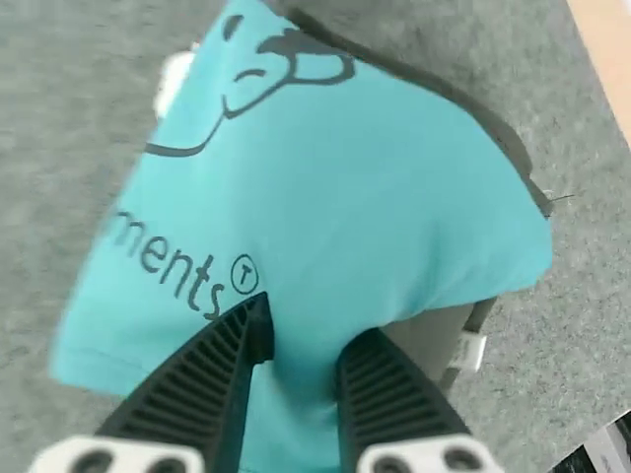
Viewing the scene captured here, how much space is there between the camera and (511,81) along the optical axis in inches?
11.11

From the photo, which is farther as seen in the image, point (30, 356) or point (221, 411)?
point (30, 356)

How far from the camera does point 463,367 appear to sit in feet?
0.930

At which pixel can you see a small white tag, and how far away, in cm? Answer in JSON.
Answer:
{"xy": [472, 352], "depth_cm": 28.1}

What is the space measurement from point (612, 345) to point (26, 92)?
38.9cm

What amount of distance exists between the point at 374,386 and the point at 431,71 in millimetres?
229

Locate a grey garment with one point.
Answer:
[438, 334]

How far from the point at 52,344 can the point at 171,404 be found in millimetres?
200

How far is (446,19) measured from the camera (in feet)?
0.895

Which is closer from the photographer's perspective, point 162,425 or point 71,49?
point 162,425

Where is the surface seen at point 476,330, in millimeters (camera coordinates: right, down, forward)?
(104, 62, 284)

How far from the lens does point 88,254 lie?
0.814ft

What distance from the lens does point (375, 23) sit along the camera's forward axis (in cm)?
26.6

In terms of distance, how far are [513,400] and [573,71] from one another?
21.6 centimetres

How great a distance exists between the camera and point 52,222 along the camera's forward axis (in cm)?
24.5

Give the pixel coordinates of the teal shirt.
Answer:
(335, 188)

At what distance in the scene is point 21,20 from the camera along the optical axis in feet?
0.778

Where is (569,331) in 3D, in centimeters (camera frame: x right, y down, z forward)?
(16.8, 6.5, 29.4)

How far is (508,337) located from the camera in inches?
11.35
